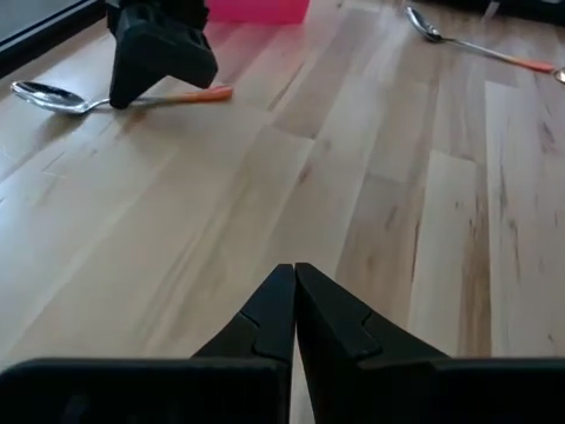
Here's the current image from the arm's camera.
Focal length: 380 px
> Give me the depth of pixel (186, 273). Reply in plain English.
The camera is 212 mm from pixel (186, 273).
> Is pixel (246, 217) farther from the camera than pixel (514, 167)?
no
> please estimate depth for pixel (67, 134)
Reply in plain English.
Pixel (67, 134) sits about 280 mm away.
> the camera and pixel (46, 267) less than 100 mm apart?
no
